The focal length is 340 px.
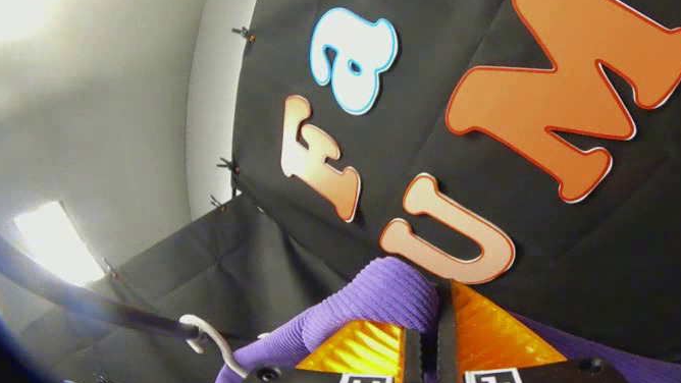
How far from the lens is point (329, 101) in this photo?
29.31 inches

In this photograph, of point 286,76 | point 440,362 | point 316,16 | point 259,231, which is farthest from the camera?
point 259,231

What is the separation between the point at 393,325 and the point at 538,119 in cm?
48.0

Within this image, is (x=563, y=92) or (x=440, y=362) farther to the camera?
(x=563, y=92)

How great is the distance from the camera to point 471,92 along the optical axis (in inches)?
19.56

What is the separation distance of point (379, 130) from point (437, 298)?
584 millimetres

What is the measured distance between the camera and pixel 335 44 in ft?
2.208

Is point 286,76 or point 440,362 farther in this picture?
point 286,76

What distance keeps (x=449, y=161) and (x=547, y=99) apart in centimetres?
22.8

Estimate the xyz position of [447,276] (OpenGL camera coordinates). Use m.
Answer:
(0.239, -0.236, -0.721)

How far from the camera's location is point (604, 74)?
33.3cm

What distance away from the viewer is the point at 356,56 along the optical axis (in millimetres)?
643

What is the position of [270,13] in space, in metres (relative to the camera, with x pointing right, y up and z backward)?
(-0.236, 0.561, -0.804)

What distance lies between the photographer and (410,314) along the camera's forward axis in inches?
4.37

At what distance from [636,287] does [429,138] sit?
57.0cm

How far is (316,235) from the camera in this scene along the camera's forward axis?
37.11 inches

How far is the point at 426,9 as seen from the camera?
1.609 feet

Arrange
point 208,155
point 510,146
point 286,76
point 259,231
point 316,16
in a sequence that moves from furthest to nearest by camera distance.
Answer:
point 208,155 > point 259,231 > point 286,76 > point 316,16 > point 510,146

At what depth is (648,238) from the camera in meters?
0.384

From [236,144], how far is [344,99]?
1.823 feet

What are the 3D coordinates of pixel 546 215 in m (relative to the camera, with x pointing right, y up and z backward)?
(0.364, -0.063, -0.502)

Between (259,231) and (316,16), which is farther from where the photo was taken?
(259,231)

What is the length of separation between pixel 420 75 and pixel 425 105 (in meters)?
0.065
